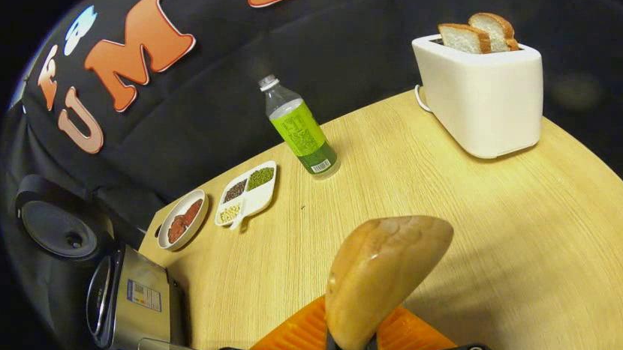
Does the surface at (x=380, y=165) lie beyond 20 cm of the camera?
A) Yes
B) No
A
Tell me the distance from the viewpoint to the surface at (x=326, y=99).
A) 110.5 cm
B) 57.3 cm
B
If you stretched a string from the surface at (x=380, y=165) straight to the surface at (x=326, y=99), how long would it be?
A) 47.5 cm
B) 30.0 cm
B
